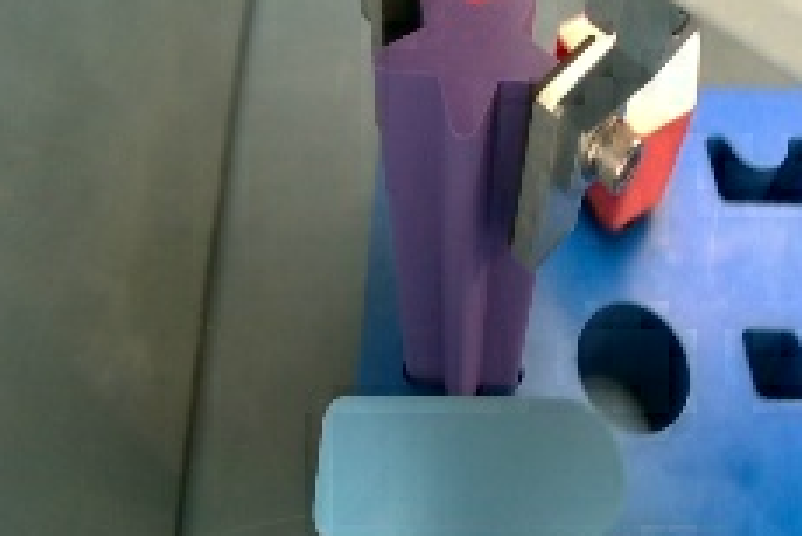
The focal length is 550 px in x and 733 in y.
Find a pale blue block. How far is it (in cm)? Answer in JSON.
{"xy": [464, 513], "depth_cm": 9.0}
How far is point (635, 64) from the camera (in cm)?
10.1
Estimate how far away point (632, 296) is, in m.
0.228
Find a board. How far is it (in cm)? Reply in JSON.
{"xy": [779, 282], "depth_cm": 22.4}
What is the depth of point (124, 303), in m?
0.248
